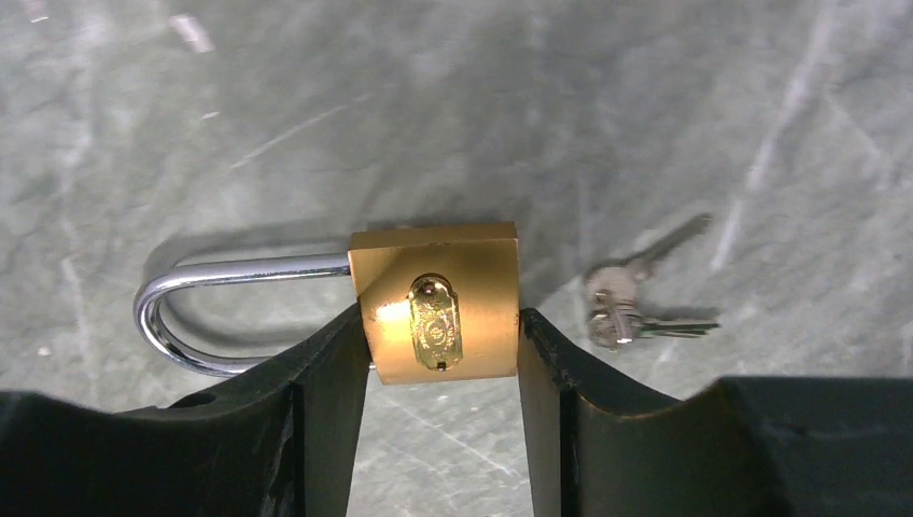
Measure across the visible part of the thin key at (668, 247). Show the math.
Physical size ≈ 2.8 cm
Endpoints: (633, 273), (711, 216)
Apparent size = sqrt((711 - 633)^2 + (273 - 216)^2) = 97 px
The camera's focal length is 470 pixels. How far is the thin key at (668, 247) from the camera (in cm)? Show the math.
Depth = focal length * physical size / apparent size = 470 * 2.8 / 97 = 13.6 cm
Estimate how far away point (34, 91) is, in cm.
10.8
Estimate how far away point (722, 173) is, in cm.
12.8
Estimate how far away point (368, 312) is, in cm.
13.4
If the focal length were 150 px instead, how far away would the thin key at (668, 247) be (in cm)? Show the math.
Depth = focal length * physical size / apparent size = 150 * 2.8 / 97 = 4.3 cm
